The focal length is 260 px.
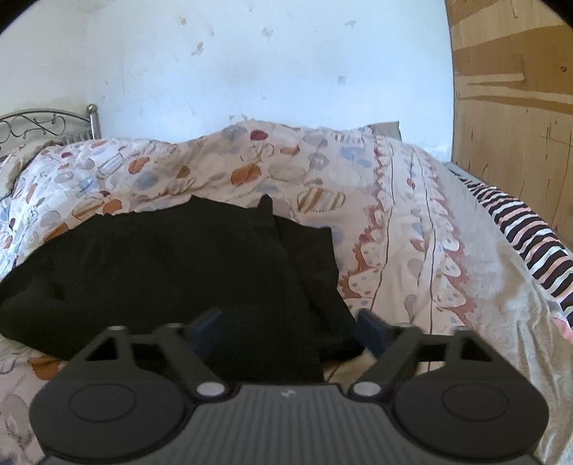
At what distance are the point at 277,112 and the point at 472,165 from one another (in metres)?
1.029

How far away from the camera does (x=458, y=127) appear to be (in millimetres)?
1065

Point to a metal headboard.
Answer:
(47,125)

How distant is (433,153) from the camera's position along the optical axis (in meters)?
1.246

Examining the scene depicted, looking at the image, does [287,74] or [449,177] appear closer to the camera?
[449,177]

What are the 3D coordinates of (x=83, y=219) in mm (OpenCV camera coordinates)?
(-449, -64, 446)

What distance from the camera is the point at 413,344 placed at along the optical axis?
3.01 inches

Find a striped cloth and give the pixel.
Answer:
(530, 233)

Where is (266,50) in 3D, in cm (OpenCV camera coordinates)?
(-12.5, -106.0, 112.2)

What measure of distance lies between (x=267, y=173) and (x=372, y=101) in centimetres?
104.4

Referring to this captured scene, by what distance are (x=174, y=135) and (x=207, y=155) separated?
1.128 metres

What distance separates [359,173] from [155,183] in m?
0.443

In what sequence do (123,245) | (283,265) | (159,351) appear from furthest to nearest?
(123,245) > (283,265) > (159,351)

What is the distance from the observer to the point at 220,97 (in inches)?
50.89

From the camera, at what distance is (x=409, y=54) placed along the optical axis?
1004mm

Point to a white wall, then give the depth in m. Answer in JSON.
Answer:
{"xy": [269, 72], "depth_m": 1.188}

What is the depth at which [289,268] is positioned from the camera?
0.246 m

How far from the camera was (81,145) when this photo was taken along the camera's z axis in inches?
26.31

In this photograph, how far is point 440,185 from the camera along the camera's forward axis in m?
0.439

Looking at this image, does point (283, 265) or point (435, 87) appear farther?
point (435, 87)
